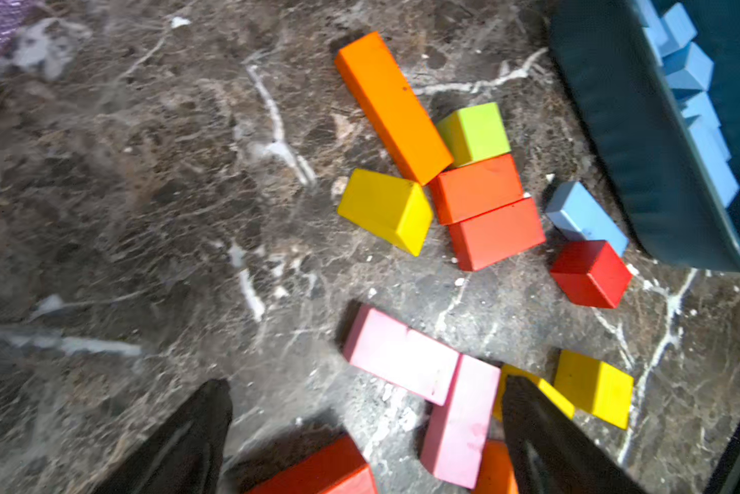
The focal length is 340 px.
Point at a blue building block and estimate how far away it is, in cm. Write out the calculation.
Location: (574, 210)
Endpoints: (568, 239), (603, 209)
Size in pixels = sqrt((603 - 568)**2 + (239 - 209)**2) = 46 px
Actual size ~ 3.2 cm
Depth = focal length * actual size / size in pixels = 340 * 3.2 / 46 = 23.7 cm
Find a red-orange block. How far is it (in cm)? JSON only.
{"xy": [591, 273], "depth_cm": 21.3}
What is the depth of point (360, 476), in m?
0.152
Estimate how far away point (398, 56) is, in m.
0.226
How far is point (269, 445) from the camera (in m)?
0.168
